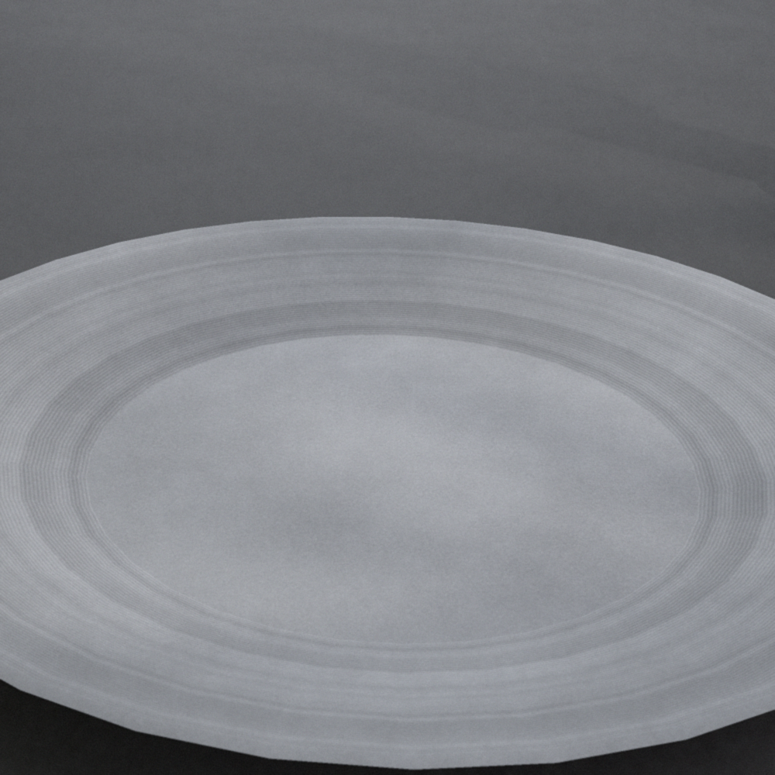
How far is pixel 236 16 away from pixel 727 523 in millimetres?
594

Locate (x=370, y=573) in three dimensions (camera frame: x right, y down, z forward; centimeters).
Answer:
(-0.3, 3.8, 27.4)

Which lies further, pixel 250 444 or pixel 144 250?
pixel 144 250

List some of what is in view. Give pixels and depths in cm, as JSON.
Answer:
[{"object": "plate", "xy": [388, 492], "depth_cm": 30.3}]

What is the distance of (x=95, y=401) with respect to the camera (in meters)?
0.33

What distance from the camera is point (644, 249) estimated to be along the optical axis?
46.3cm

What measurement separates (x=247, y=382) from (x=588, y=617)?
12.6cm

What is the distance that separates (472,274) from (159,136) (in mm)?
221

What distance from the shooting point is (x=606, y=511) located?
0.980 feet

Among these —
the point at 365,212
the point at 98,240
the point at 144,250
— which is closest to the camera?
the point at 144,250

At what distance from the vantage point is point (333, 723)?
0.696 feet

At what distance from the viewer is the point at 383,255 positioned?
0.41m

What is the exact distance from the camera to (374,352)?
1.215ft

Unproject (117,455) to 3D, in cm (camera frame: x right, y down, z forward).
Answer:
(-6.4, 1.6, 31.4)

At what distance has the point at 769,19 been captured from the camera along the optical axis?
0.85m

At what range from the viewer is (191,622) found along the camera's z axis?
252 mm

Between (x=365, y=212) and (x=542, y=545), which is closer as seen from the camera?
(x=542, y=545)

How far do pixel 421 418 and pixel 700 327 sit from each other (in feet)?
0.28
